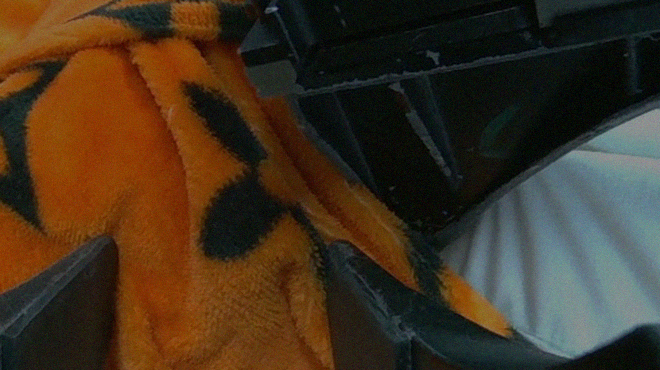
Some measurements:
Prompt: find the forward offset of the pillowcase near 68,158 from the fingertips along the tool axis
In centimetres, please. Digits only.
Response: 1.5

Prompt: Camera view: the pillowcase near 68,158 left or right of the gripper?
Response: left

